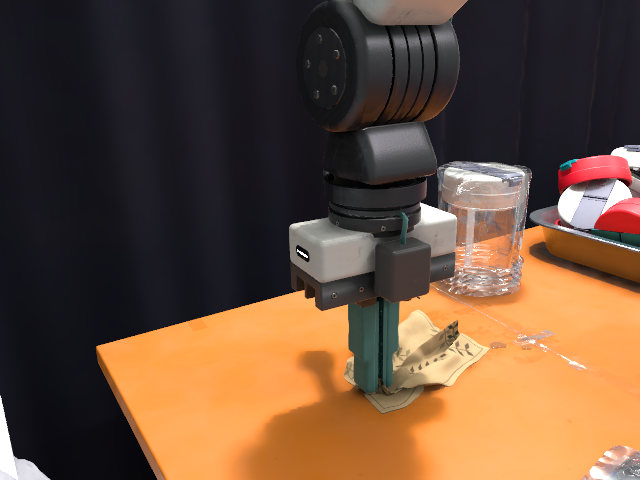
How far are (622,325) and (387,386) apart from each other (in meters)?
0.248

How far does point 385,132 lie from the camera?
1.164ft

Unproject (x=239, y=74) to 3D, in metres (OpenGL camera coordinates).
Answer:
(-0.097, 0.200, -0.691)

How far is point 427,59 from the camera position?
0.337 meters

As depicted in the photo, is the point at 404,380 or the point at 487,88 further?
the point at 487,88

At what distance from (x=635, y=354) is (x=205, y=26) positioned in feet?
1.808

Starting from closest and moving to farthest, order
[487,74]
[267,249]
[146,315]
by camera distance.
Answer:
1. [146,315]
2. [267,249]
3. [487,74]

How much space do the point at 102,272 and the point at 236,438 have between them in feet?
1.131

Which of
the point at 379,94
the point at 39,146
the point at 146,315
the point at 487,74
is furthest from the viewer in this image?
the point at 487,74

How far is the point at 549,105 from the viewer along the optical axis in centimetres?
99.8

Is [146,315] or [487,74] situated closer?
[146,315]

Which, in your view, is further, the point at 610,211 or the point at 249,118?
the point at 249,118

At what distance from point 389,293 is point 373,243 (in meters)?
0.034

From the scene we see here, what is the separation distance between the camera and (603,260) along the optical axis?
0.640 metres

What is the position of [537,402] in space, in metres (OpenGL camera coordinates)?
(0.159, -0.119, -0.418)

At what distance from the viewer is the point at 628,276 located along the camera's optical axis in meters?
0.622

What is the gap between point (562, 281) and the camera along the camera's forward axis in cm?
62.6

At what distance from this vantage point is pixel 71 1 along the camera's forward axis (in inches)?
22.08

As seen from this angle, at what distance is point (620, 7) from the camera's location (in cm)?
104.1

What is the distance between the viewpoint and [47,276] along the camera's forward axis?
2.068 feet

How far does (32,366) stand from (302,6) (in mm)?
530

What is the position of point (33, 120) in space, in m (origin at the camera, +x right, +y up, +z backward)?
(-0.293, 0.122, -0.584)

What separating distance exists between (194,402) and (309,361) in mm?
102
